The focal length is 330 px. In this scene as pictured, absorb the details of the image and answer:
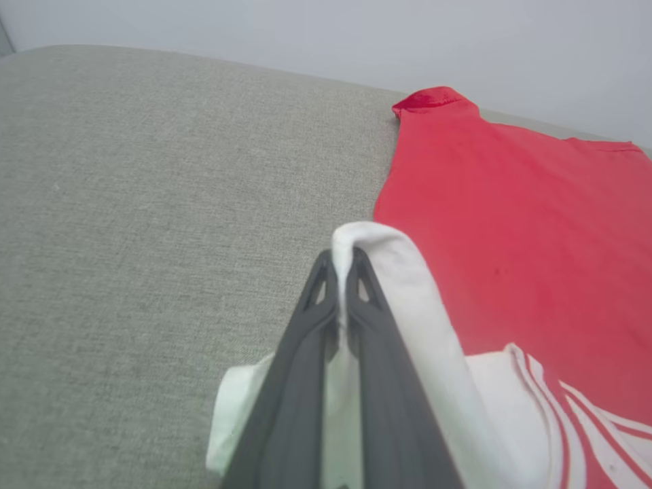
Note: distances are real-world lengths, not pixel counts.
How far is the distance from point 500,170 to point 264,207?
0.673 feet

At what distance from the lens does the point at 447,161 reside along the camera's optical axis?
27.5 cm

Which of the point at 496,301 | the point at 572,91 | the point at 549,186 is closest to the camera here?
the point at 496,301

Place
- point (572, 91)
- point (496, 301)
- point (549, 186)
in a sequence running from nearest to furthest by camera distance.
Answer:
point (496, 301) < point (549, 186) < point (572, 91)

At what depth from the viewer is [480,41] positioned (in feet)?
1.57

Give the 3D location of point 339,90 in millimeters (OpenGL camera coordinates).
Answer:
(14, 164, -349)

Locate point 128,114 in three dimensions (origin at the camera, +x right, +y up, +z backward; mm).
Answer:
(-156, 104, -273)

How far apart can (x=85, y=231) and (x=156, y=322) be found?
73 millimetres

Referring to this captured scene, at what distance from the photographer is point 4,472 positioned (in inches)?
5.06

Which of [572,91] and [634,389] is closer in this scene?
[634,389]

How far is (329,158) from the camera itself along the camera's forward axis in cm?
25.8

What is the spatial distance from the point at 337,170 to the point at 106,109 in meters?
0.19

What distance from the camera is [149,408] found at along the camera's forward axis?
0.14 m

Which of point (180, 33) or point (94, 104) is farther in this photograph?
point (180, 33)

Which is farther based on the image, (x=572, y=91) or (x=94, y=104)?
(x=572, y=91)

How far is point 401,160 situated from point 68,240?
0.737ft

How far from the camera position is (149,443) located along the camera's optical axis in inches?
5.45

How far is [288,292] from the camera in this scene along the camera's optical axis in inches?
7.12

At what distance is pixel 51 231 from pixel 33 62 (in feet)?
0.87

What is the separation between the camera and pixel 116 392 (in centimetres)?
14.8

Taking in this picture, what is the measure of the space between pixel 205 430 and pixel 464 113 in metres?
0.35

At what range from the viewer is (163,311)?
17.0 centimetres

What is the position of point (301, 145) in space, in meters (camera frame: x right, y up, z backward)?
(-0.020, 0.080, -0.267)
